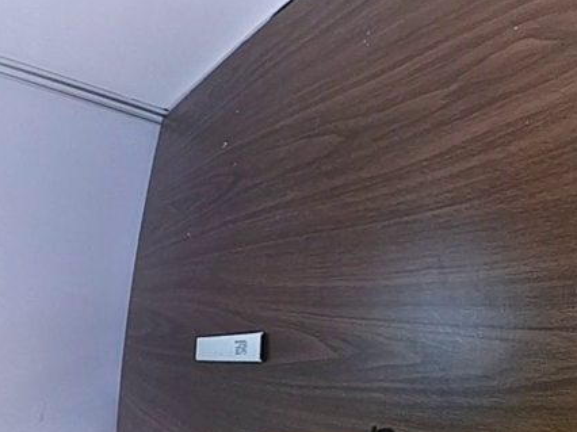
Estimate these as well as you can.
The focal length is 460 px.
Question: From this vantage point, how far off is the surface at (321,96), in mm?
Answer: Around 447 mm.

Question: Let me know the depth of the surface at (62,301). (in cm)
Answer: Around 82.7 cm.

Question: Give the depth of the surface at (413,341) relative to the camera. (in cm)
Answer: Around 28.7 cm.

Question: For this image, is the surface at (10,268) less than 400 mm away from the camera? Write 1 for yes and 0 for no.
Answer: 0

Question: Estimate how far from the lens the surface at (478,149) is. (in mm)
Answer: Around 277 mm.

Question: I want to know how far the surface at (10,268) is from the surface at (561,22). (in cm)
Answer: Around 92.2 cm.

